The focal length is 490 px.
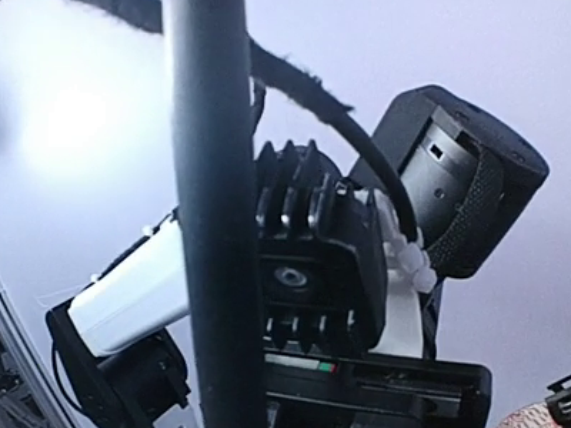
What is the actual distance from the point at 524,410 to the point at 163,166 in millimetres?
585

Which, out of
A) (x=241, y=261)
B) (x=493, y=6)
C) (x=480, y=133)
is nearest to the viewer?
(x=241, y=261)

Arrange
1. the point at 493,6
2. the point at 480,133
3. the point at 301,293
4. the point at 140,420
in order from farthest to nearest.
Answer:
1. the point at 493,6
2. the point at 140,420
3. the point at 480,133
4. the point at 301,293

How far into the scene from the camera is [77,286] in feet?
2.024

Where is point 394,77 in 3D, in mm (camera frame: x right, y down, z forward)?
(141, -175, 596)

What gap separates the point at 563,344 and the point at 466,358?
6.23 inches

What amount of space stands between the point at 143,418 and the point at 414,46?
0.535 m

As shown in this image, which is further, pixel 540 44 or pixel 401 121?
pixel 540 44

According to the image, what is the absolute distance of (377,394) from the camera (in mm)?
138

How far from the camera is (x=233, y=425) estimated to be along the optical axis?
72mm

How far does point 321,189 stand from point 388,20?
0.570 m

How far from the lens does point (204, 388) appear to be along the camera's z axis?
7.2cm

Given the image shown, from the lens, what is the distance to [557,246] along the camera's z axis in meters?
0.603

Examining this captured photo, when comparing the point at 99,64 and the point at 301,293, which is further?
the point at 99,64

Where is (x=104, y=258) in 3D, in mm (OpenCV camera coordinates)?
(-241, 58, 614)

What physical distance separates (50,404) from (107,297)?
43.2 centimetres

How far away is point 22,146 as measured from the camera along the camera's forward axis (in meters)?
0.606

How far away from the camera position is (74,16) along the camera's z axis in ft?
1.949

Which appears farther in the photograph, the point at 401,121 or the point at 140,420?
the point at 140,420

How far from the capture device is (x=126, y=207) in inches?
24.04

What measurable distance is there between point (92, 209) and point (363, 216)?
1.913 ft

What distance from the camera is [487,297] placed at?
1.992 ft

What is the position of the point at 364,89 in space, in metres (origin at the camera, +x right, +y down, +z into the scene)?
(0.101, -0.158, 0.598)
